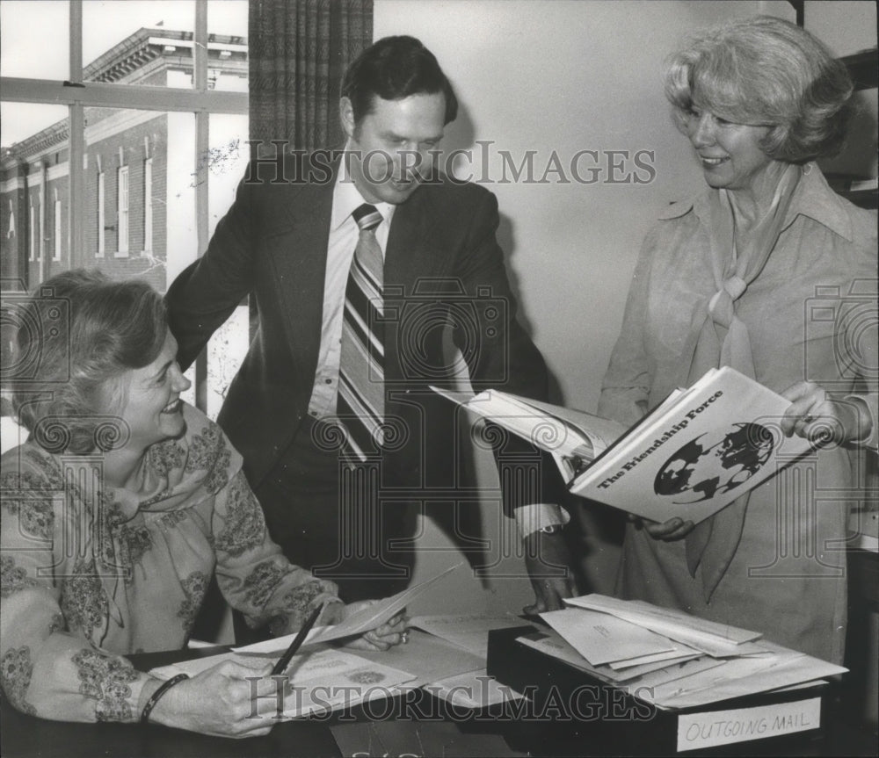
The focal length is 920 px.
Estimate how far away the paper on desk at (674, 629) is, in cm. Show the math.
Edges: (565, 599), (742, 647)
Physical size ~ 24.8 cm
Size in the image = sqrt((742 - 565)**2 + (647 - 599)**2) = 183 px
Distance from the camera = focal length * physical size / size in the image = 920 * 24.8 / 183 = 124.7 cm
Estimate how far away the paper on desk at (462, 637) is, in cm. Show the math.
Edges: (410, 624), (529, 624)
Physical size ~ 19.7 cm
Size in the image = 529 - 410 = 119 px
Distance from the camera = focal length * physical size / size in the image = 920 * 19.7 / 119 = 152.3 cm
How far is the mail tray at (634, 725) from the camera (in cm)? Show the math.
Edges: (486, 672), (822, 738)
Physical size ~ 39.9 cm
Size in the image = sqrt((822 - 486)**2 + (738 - 672)**2) = 342 px
Distance from the camera = focal length * physical size / size in the image = 920 * 39.9 / 342 = 107.3 cm
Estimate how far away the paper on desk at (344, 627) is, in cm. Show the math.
Edges: (235, 652), (462, 564)
Physical size ~ 35.0 cm
Size in the image = sqrt((462 - 235)**2 + (652 - 564)**2) = 243 px
Distance from the camera = focal length * physical size / size in the image = 920 * 35.0 / 243 = 132.5 cm
